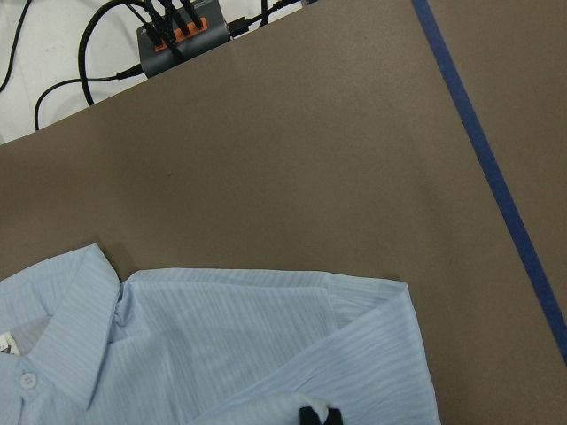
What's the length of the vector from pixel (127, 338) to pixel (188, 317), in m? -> The distance is about 0.050m.
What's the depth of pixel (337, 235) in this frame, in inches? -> Its depth is about 11.3in.
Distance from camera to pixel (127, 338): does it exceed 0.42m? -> no
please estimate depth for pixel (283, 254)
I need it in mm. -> I'd say 294mm.
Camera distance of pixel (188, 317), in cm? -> It's 30.0cm away.
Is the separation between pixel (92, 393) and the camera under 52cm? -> yes
